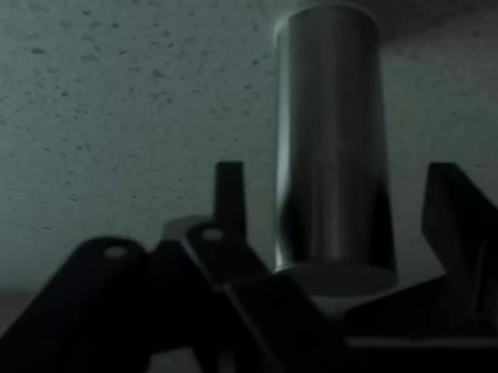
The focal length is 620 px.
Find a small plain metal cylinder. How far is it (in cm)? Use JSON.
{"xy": [333, 125], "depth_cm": 16.4}
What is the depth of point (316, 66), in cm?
17.5
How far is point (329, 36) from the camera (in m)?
0.18
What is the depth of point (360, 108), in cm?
16.9
